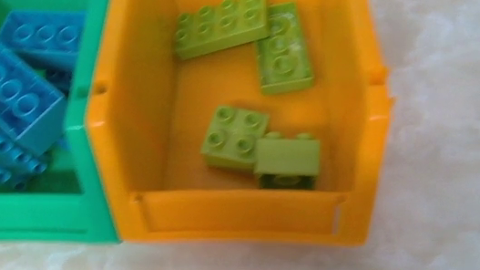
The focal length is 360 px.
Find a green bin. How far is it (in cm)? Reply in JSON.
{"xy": [63, 207], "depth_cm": 17.6}
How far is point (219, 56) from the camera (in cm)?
24.4
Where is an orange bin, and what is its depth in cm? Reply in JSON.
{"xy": [154, 100], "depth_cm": 20.2}
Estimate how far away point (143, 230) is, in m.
0.17
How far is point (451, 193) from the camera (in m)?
0.20
